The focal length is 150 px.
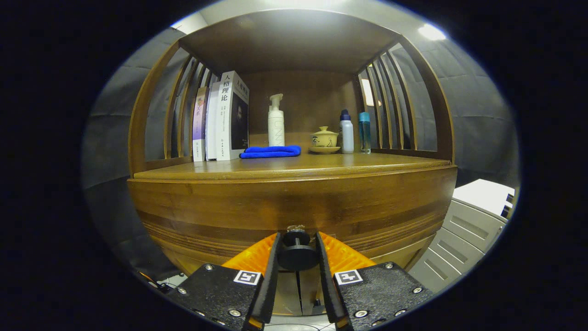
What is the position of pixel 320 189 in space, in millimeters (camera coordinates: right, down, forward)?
(21, 19, 143)

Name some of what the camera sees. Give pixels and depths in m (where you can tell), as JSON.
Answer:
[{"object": "white pump bottle", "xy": [276, 122], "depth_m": 0.372}, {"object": "round dark knob", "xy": [296, 254], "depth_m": 0.111}, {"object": "wooden countertop", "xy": [367, 162]}, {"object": "small white bottle", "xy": [347, 132], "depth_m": 0.373}, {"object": "saucer", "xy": [325, 150], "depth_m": 0.379}, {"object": "folded blue cloth", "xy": [271, 152], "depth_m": 0.342}]

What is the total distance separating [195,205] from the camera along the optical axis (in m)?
0.140

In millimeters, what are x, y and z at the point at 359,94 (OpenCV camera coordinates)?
(229, -332, 465)

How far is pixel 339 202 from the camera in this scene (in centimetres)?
14.6

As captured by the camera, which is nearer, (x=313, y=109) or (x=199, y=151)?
(x=199, y=151)

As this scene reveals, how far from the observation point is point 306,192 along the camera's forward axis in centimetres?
14.3

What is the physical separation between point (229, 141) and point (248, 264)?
304 mm

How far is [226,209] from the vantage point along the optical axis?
0.465 ft

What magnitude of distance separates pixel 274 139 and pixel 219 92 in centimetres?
20.6

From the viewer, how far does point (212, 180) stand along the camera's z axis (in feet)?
0.459

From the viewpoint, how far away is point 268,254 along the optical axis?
10.3 cm

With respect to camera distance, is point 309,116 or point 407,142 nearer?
point 407,142

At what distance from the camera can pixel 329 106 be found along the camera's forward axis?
47.2cm

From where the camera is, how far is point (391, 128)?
335mm

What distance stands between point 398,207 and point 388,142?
272 mm

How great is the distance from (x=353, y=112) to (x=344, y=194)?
45.6 cm

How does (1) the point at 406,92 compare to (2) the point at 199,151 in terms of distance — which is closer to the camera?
(1) the point at 406,92
